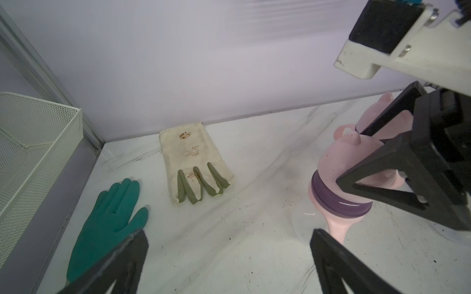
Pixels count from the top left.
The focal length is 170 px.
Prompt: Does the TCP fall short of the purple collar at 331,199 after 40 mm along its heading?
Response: yes

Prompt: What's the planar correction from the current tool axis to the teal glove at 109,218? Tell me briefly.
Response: It's 238 mm to the left and 178 mm down.

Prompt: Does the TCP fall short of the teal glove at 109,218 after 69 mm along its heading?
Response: yes

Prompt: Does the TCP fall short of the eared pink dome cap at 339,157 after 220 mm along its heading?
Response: no

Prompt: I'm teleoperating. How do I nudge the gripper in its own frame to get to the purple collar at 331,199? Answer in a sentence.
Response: Move 118 mm to the right, 53 mm down and 84 mm forward.

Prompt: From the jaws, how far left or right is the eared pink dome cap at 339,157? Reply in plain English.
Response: Roughly 119 mm to the right for the eared pink dome cap at 339,157.

